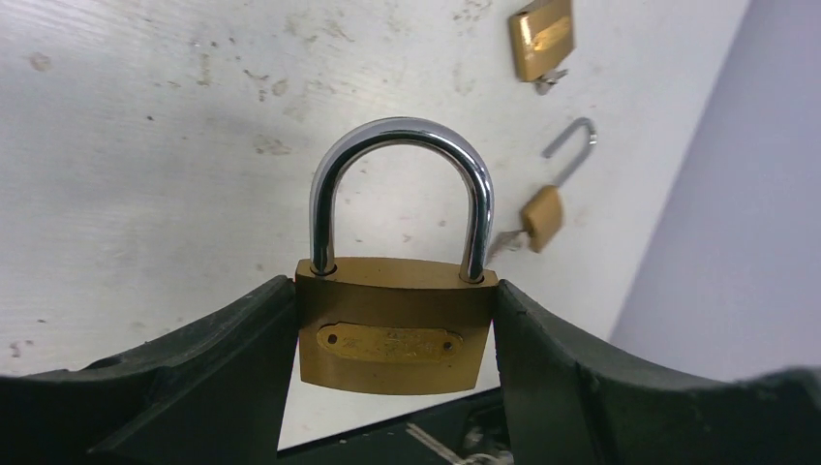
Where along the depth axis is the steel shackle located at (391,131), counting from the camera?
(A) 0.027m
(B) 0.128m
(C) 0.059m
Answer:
(B)
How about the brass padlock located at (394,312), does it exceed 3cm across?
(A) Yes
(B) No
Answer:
(A)
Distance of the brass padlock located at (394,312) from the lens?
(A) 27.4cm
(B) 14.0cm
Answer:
(B)
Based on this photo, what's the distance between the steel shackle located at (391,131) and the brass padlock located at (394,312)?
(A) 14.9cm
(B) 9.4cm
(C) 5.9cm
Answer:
(C)
